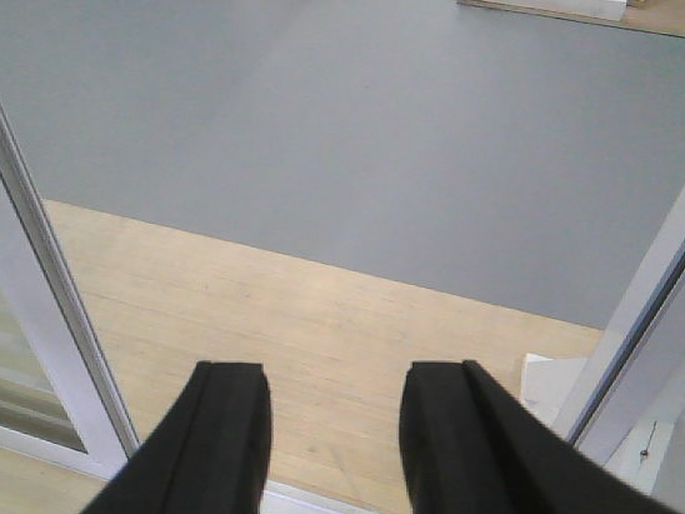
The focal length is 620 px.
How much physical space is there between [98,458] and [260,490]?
3.356 ft

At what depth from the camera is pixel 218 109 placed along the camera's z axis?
1.910m

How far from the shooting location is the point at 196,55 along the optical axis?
2.132 m

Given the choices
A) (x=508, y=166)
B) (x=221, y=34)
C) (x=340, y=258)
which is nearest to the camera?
(x=340, y=258)

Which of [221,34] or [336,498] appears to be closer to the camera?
[336,498]

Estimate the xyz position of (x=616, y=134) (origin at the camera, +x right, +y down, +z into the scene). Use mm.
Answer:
(821, -368, 1874)

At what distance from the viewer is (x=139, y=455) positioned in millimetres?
93

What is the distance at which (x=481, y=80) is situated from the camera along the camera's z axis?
2065 millimetres

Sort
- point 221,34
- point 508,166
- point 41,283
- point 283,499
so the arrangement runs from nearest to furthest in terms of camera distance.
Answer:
point 41,283 → point 283,499 → point 508,166 → point 221,34

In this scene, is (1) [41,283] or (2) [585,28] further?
(2) [585,28]

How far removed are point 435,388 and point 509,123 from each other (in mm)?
1908

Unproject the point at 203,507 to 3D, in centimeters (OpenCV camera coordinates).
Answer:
(-1.8, 3.2, 8.1)

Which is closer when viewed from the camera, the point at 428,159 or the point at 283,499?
the point at 283,499

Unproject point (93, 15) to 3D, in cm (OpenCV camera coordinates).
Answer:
(-92.7, -90.1, 231.7)

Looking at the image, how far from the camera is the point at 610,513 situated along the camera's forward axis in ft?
0.238

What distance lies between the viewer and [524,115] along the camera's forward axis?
1929mm

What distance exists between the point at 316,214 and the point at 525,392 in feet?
2.260

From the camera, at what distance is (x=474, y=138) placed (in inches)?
72.66

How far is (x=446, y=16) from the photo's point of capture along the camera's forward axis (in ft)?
7.784

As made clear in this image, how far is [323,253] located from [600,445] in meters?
0.953

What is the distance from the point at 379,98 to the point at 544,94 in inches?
21.07

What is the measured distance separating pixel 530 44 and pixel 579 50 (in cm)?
16.9

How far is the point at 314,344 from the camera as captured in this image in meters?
1.295
